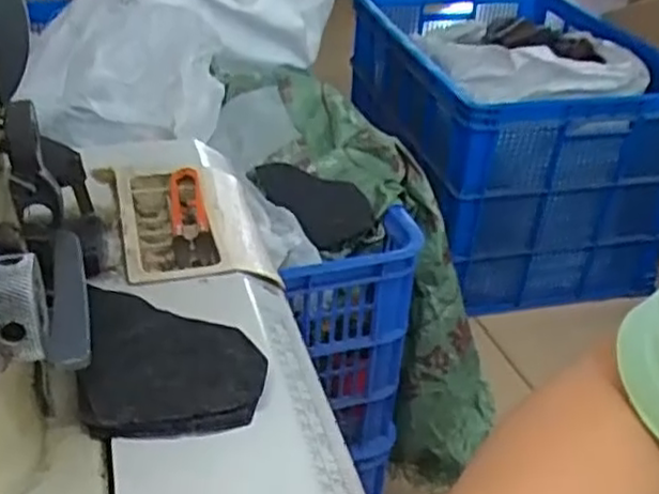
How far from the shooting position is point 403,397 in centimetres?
94.2

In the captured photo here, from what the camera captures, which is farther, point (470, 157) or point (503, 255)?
point (503, 255)

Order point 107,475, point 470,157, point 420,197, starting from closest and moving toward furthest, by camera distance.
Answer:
point 107,475 → point 420,197 → point 470,157

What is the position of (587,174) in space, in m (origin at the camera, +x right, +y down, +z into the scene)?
(0.497, -0.139, 1.454)

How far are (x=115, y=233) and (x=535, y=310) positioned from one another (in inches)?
47.56

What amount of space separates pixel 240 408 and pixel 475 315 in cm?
120.4

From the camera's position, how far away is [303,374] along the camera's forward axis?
1.431 feet

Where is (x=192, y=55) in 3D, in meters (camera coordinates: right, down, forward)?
(-0.172, -0.240, 0.932)

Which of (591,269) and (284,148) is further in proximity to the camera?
(591,269)

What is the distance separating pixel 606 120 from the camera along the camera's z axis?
142.0 cm

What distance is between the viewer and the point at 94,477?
0.354 m

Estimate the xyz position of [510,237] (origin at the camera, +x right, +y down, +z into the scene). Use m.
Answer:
(0.359, -0.018, 1.493)

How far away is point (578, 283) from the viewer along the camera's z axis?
5.149 ft

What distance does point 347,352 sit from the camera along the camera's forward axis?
31.98 inches

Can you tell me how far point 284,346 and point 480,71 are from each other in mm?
1067

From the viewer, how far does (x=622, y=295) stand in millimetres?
1614

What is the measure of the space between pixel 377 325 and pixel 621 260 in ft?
3.073

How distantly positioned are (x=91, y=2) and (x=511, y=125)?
2.432 ft

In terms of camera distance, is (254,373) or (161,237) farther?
(161,237)

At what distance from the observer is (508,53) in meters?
1.403

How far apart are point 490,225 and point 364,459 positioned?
0.687m

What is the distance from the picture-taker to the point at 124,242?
19.99 inches

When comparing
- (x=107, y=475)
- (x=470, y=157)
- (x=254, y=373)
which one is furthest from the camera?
(x=470, y=157)
